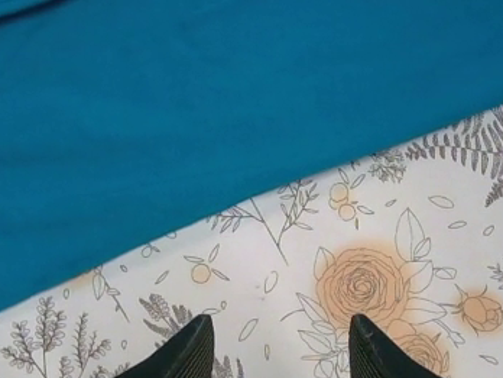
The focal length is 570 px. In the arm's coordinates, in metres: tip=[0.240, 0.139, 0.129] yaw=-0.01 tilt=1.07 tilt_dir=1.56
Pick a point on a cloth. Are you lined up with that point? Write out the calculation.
Cloth: pixel (64, 125)
Going straight down, the gripper lands at: (284, 345)
Offset right in the image ≈ -0.109 m
Offset up in the image ≈ 0.107 m
Image right, in the arm's axes = (cos(yaw), sin(yaw)) = (cos(-0.01), sin(-0.01)) = (1.000, -0.010)
Image up, in the arm's axes = (-sin(yaw), cos(yaw)) = (0.010, 1.000)
Move = offset right × image right + offset up × image up = -0.109 × (1.000, -0.010) + 0.107 × (0.010, 1.000) = (-0.108, 0.108) m
Target = tip + move = (0.240, 0.139) + (-0.108, 0.108) = (0.132, 0.247) m
Distance to move = √((-0.108)² + 0.108²) = 0.153 m
Lined up (within 0.02 m)? 0.153 ≥ 0.02, so no
